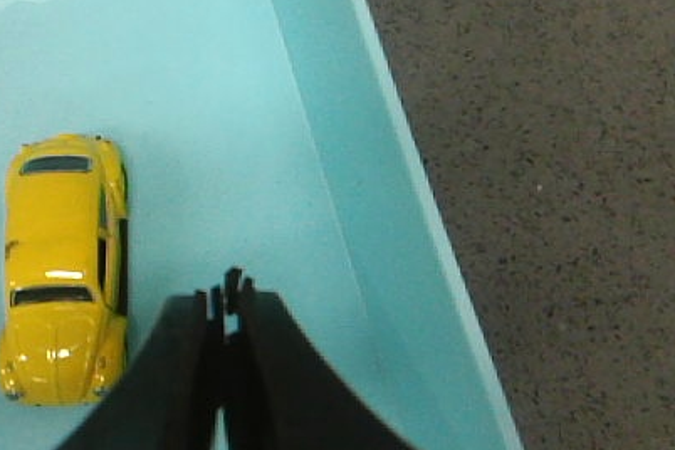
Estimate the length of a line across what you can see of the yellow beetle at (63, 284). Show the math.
Real size ~ 10.0 cm
Edges: (58, 403), (71, 135)
Size in pixels = sqrt((71 - 58)**2 + (403 - 135)**2) = 268 px
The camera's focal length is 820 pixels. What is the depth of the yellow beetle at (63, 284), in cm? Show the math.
Distance from the camera = focal length * real size / size in pixels = 820 * 10.0 / 268 = 30.6 cm
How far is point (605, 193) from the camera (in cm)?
33.8
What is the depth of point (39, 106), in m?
0.355
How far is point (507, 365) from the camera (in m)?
0.318
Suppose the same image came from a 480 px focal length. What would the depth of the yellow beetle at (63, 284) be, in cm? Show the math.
Distance from the camera = focal length * real size / size in pixels = 480 * 10.0 / 268 = 17.9 cm
